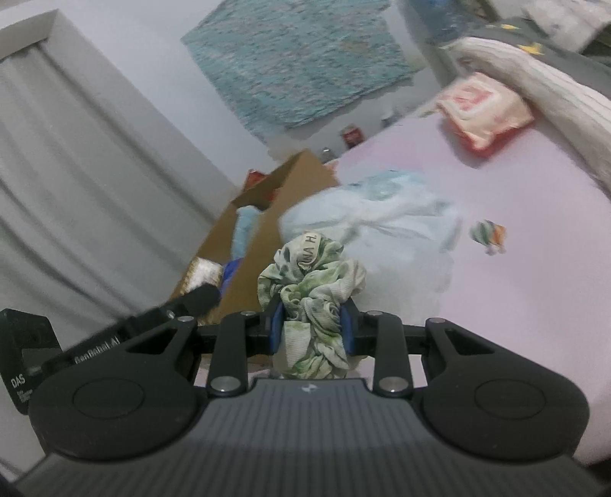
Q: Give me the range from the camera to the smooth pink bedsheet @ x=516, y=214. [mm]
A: 243 millimetres
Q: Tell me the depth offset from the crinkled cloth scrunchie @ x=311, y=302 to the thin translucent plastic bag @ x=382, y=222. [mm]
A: 133 millimetres
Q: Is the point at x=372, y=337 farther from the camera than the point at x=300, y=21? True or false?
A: false
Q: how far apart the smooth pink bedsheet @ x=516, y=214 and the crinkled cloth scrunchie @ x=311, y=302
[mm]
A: 250 millimetres
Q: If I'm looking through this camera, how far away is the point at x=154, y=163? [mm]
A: 1734 millimetres
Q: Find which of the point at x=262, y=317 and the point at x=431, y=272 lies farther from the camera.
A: the point at x=431, y=272
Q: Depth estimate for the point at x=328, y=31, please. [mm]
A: 1453 millimetres
